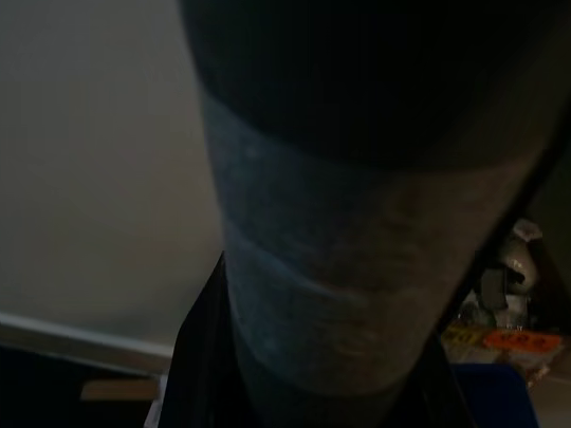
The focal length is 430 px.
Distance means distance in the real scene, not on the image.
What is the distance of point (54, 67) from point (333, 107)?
393 mm

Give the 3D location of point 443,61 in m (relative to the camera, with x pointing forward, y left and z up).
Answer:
(0.044, -0.017, 0.016)

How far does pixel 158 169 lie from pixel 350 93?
15.93 inches

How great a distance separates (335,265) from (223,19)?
31mm

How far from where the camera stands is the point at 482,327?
0.749 metres

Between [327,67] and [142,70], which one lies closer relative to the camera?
[327,67]

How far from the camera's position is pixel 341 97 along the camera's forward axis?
4.6cm

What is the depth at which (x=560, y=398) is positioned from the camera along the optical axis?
841 mm

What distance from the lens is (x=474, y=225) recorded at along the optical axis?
0.172 ft

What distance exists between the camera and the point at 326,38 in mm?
44

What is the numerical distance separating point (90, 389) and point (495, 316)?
2.383 ft

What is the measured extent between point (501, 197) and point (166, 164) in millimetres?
397

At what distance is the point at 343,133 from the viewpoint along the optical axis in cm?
4.7

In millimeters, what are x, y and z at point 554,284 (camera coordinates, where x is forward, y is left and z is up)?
(827, -513, -135)

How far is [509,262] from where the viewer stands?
2.759 ft

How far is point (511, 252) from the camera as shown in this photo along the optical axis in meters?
0.852

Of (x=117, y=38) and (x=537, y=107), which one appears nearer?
(x=537, y=107)

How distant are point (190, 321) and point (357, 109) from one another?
0.043m

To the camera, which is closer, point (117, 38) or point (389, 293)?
point (389, 293)

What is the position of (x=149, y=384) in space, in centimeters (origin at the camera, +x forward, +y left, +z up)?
(73.8, 23.4, -29.3)

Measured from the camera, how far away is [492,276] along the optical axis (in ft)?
2.683
